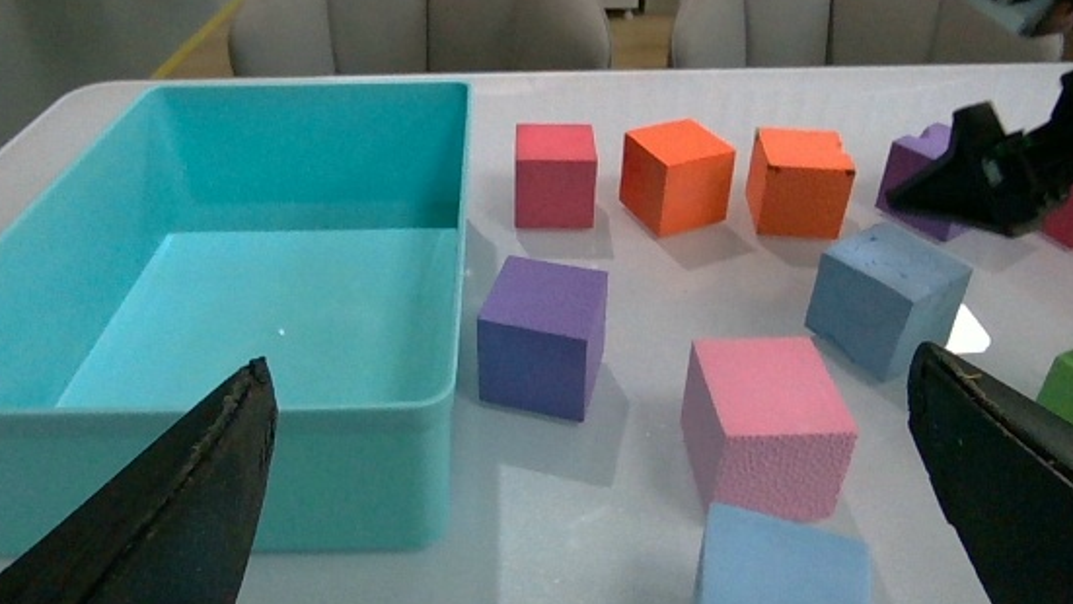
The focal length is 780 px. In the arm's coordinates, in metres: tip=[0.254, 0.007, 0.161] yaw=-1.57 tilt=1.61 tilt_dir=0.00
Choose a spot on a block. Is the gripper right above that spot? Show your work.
Block: pixel (770, 431)
Where the gripper would land: below the image
Offset right in the image ≈ 0.115 m
Offset up in the image ≈ 0.165 m
Image right, in the arm's axes = (cos(yaw), sin(yaw)) = (cos(-1.57), sin(-1.57)) = (0.001, -1.000)
Image up, in the arm's axes = (-sin(yaw), cos(yaw)) = (1.000, 0.001)
Move = offset right × image right + offset up × image up = 0.115 × (0.001, -1.000) + 0.165 × (1.000, 0.001) = (0.165, -0.115) m
Target = tip + move = (0.254, 0.007) + (0.165, -0.115) = (0.419, -0.108) m
Distance to move = √(0.165² + (-0.115)²) = 0.201 m
Lined up (within 0.02 m)? 0.201 ≥ 0.02, so no
